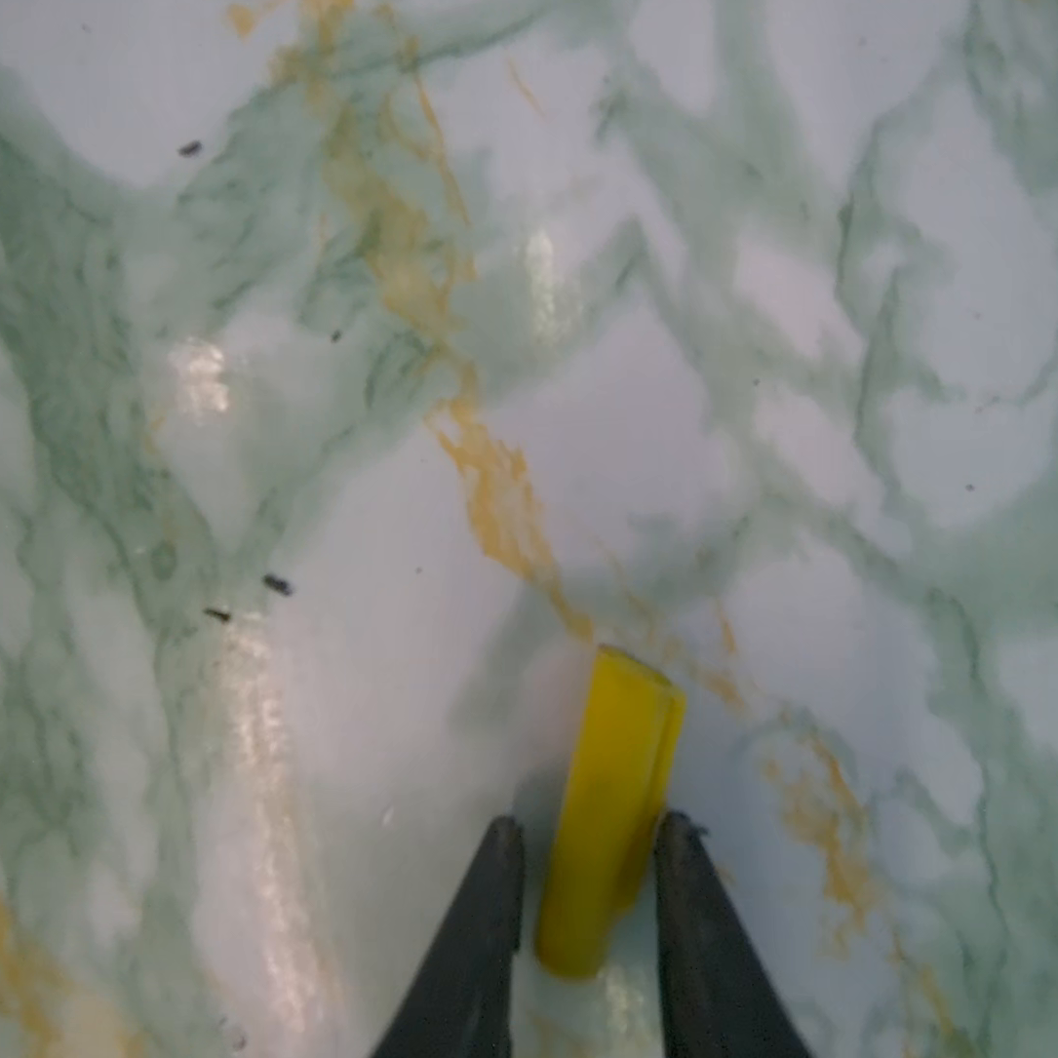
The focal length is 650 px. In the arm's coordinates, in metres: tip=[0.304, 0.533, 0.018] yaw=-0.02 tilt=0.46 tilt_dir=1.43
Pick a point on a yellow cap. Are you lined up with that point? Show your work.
Yellow cap: pixel (621, 756)
Where the gripper would land: (573, 853)
Offset right in the image ≈ 0.006 m
Offset up in the image ≈ 0.015 m
Image right, in the arm's axes = (cos(yaw), sin(yaw)) = (cos(-0.02), sin(-0.02)) = (1.000, -0.020)
Image up, in the arm's axes = (-sin(yaw), cos(yaw)) = (0.020, 1.000)
Move = offset right * image right + offset up * image up = 0.006 * (1.000, -0.020) + 0.015 * (0.020, 1.000) = (0.006, 0.015) m
Target = tip + move = (0.304, 0.533) + (0.006, 0.015) = (0.310, 0.548) m
Length of the move = sqrt(0.006^2 + 0.015^2) = 0.016 m
Lined up (within 0.02 m)? 0.016 < 0.02, so yes
